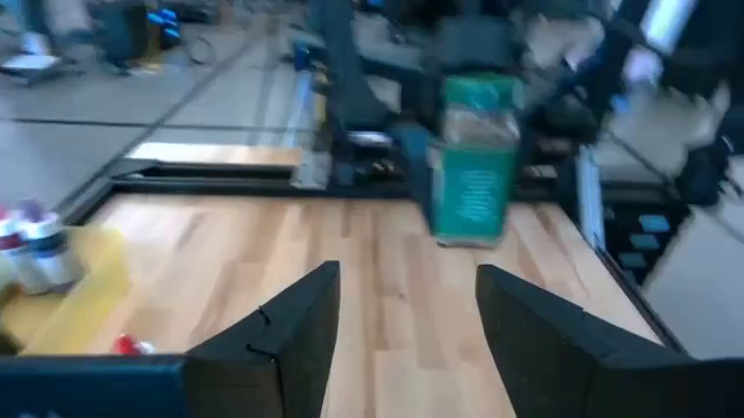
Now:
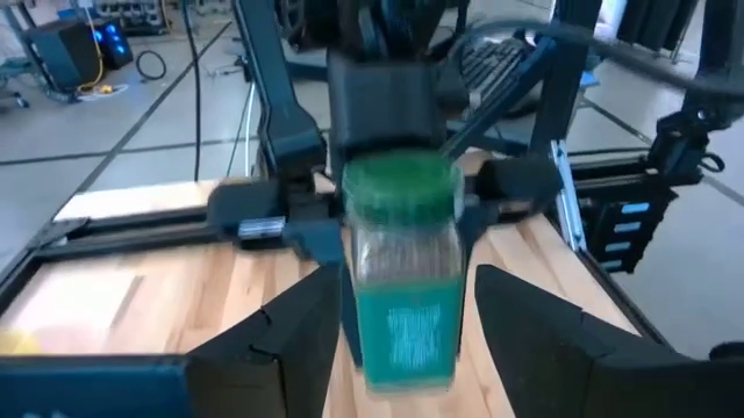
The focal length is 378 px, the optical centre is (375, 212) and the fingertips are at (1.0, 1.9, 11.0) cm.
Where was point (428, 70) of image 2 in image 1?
[511, 29]
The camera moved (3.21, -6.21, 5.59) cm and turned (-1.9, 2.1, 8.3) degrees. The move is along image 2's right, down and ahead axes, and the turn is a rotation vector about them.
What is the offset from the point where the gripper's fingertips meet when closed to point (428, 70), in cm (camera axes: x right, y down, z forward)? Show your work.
Match in image 1: (511, 29)
Lens distortion: small
Corrected for the turn = (511, 29) rotated by (1.9, -2.1, -8.3) degrees = (469, -2)
Disparity in y = -2 - 70 = -72 px
Pixels from centre = -2 - 212 = -214 px
Depth = (focal length * move down - pixels from centre * move ahead) / disparity = (378 * (-6.21) - (-214) * 5.59) / (-72) = (-2347.38 - (-1196.26)) / (-72) = -1151.12 / (-72) = 16.0 cm
Right of the camera = (x - centre x) * depth / focal length = (428 - 375) * 16.0 / 378 = 2.2 cm
Down from the camera = (y - centre y) * depth / focal length = (70 - 212) * 16.0 / 378 = -6.0 cm
From the fingertips = (right, down, depth) - fingertips = (2.2, -6.0, 16.0) - (1.0, 1.9, 11.0) = (1.2, -7.9, 5.0) cm
Between the fingers? no
